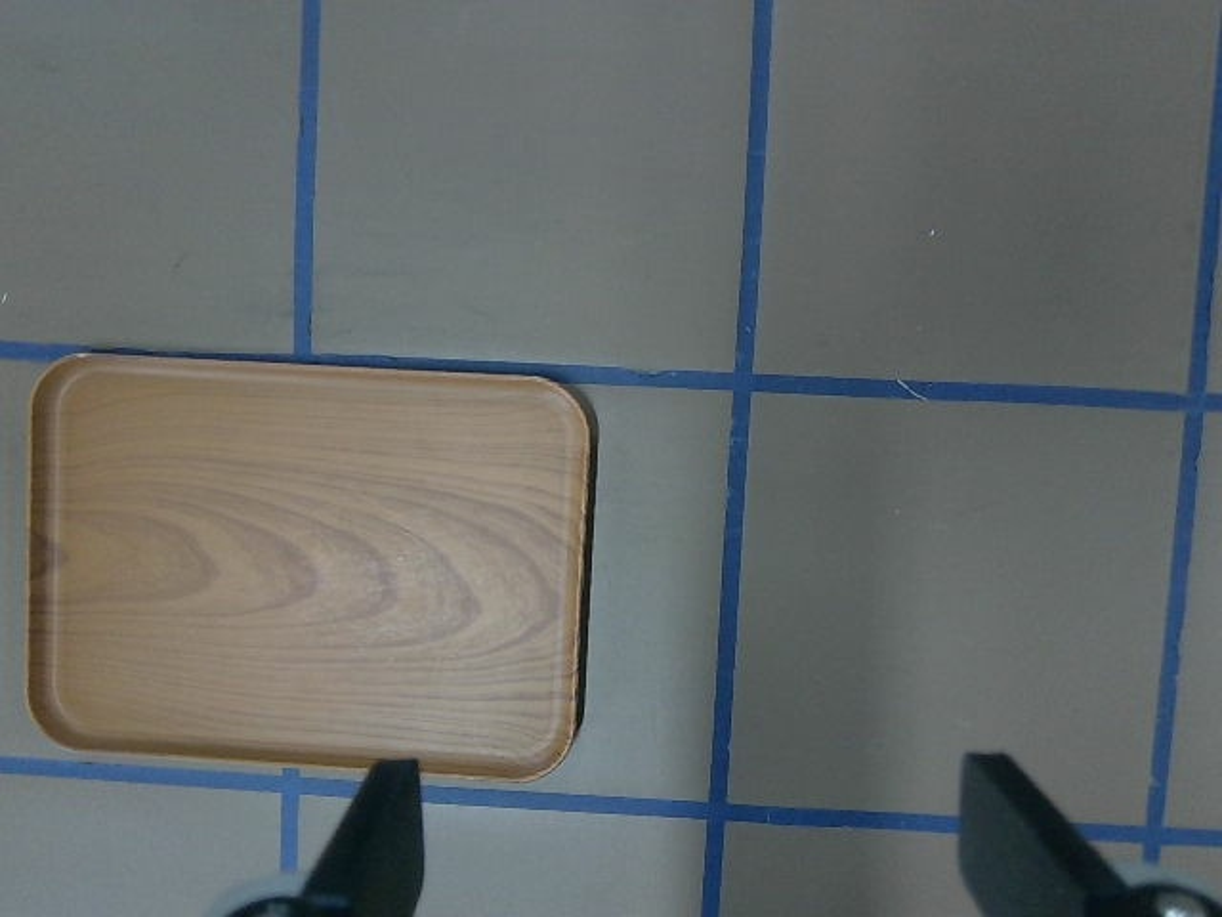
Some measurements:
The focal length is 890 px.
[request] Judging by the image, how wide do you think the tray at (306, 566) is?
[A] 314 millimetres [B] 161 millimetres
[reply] A
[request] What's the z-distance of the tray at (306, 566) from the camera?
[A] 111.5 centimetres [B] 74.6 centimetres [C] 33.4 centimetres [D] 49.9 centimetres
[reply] D
